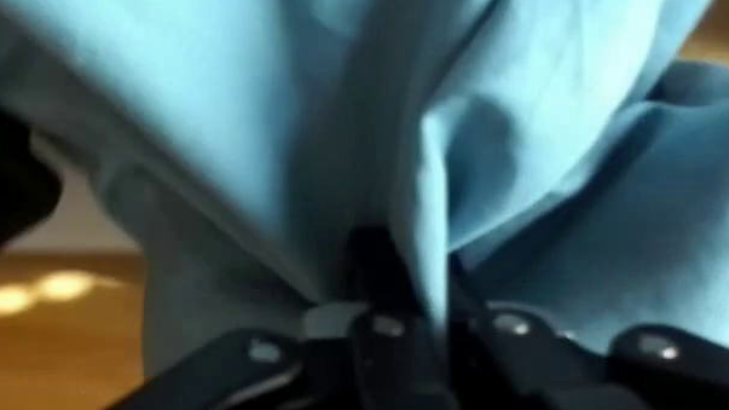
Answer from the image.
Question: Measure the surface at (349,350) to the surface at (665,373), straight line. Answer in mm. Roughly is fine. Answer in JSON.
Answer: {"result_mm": 41}

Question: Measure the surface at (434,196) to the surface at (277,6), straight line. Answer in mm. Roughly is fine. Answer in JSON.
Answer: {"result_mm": 45}

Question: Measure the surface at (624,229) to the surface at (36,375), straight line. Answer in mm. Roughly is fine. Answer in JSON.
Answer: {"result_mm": 243}

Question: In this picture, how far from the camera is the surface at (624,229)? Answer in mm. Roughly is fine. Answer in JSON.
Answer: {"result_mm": 173}

